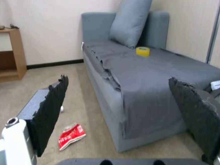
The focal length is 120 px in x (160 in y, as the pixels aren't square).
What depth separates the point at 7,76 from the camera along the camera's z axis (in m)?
1.376

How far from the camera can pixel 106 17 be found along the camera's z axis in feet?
5.639

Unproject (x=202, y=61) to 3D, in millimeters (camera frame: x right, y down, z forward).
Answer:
(724, -121, 936)

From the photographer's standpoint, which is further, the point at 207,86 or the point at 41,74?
the point at 41,74

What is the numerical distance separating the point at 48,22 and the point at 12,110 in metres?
1.049

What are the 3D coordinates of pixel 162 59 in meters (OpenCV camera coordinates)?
(0.413, -0.135, 0.947)

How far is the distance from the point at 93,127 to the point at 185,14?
104.8cm

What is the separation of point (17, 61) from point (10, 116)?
0.684 m

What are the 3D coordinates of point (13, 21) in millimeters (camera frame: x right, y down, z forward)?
(-1253, -592, 1510)

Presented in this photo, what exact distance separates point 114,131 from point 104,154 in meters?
0.113

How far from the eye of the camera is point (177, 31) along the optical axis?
113.1 centimetres

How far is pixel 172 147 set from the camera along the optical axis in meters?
0.726

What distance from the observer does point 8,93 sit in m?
1.175

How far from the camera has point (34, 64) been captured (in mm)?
1721

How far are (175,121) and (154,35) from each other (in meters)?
0.769

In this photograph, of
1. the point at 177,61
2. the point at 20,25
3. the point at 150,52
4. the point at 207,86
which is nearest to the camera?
the point at 207,86

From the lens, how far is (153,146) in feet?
2.422

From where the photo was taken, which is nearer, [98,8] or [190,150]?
[190,150]

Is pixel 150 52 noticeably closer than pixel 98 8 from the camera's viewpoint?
Yes

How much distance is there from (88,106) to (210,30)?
1019mm

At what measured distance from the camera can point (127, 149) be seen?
713 millimetres

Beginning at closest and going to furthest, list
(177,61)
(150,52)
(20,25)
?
(177,61), (150,52), (20,25)

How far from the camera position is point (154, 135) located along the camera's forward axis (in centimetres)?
72.9
